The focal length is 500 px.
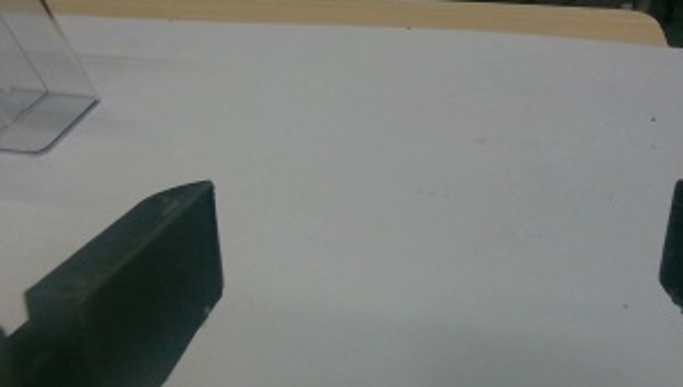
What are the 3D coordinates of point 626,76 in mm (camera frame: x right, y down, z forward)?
(180, -74, 295)

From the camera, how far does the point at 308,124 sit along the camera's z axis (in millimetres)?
296

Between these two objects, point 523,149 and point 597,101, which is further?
point 597,101

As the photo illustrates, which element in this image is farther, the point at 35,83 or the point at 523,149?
the point at 35,83

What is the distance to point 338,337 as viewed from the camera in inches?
7.91

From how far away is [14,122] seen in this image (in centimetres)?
29.1

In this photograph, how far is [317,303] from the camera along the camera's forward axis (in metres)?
0.21

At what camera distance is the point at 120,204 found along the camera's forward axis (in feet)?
0.88

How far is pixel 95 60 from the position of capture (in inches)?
14.80

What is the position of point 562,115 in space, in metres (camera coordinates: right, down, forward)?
(0.128, -0.045, 0.275)

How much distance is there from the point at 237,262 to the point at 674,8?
1.88m

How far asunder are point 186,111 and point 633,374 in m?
0.28

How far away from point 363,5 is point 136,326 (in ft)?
1.38

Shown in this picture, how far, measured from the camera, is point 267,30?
0.38 metres

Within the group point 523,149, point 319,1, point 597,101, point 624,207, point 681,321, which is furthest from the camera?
point 319,1

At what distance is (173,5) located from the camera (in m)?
0.48

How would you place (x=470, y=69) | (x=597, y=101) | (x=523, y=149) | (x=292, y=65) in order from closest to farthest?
(x=523, y=149) < (x=597, y=101) < (x=470, y=69) < (x=292, y=65)

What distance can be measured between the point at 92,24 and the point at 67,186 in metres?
0.20

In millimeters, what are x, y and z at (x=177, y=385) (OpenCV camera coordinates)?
(-60, 72, 196)

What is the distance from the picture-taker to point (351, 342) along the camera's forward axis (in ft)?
0.65

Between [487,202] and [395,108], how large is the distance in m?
0.09

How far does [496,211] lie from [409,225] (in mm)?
43

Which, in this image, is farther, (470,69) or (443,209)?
(470,69)
